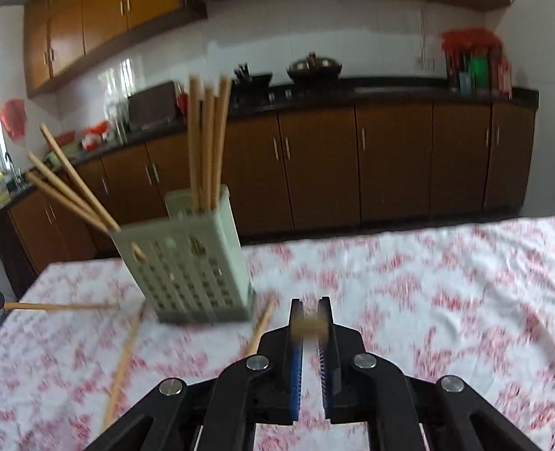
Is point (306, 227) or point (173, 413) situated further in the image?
point (306, 227)

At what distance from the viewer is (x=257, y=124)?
1300 mm

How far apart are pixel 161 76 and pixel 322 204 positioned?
1.475 m

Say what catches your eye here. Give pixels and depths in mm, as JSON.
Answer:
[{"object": "holder", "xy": [188, 273], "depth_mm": 275}]

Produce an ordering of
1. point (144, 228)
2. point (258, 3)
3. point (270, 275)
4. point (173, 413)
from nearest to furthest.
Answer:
point (173, 413)
point (144, 228)
point (270, 275)
point (258, 3)

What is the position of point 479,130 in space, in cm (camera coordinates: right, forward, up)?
(104.7, 115.3, 52.2)

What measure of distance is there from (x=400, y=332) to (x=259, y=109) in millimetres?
1236

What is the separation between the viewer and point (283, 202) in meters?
1.491

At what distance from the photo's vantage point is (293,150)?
1.349 m

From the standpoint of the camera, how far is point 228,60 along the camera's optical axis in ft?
5.345

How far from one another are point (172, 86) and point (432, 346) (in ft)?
6.649

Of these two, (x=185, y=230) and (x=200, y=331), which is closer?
(x=185, y=230)

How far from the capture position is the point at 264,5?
1.426 m

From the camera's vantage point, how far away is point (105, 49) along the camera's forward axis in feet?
4.535

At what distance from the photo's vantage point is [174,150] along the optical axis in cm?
139.3

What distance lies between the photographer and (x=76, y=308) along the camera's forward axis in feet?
1.200

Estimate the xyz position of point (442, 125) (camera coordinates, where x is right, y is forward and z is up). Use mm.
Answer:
(813, 1185, 520)

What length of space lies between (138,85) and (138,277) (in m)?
2.042
